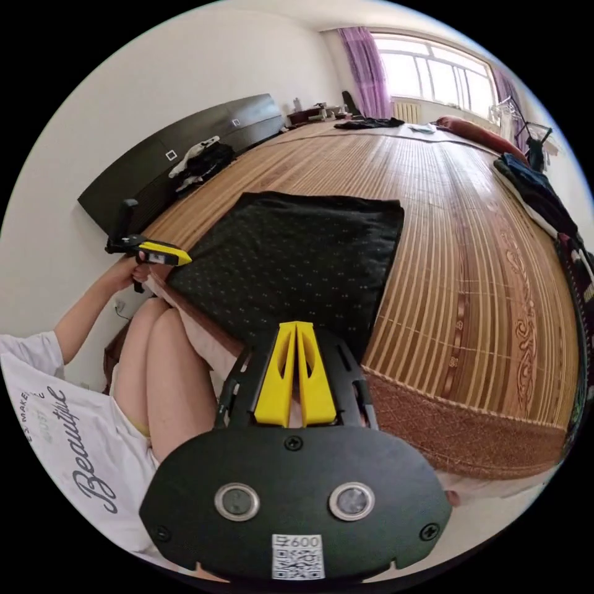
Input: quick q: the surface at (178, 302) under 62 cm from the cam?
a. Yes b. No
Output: a
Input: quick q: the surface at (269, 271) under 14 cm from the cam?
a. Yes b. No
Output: b
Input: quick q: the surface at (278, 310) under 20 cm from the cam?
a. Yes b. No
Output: b
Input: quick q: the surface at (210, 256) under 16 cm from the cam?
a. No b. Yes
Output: a
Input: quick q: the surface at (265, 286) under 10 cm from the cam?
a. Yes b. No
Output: b
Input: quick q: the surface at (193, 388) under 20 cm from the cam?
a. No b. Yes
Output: a
